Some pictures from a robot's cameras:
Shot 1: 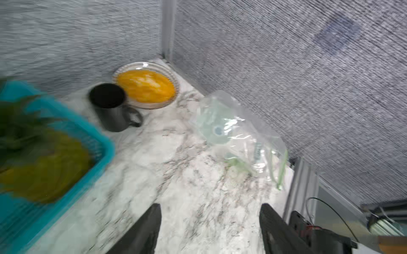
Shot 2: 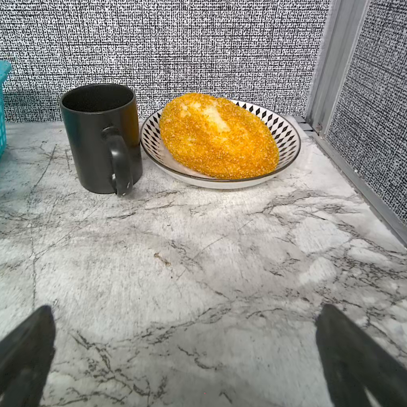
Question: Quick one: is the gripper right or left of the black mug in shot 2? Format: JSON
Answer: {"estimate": "right"}

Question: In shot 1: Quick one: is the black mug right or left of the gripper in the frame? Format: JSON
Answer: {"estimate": "left"}

